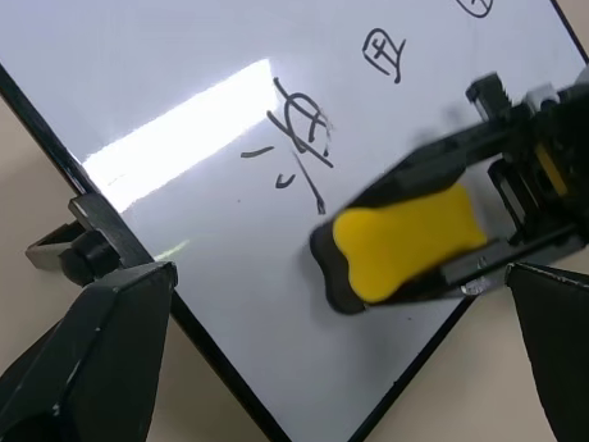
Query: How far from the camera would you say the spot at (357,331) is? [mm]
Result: 182 millimeters
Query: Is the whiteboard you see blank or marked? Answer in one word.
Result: Marked
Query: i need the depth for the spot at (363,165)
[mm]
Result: 198 millimeters
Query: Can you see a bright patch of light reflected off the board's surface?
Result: Yes, there is a bright patch of reflected light on the board.
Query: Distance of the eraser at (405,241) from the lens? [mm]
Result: 169 millimeters
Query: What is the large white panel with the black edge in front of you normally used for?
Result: It is a whiteboard, normally used for writing or drawing with markers that can be wiped off.
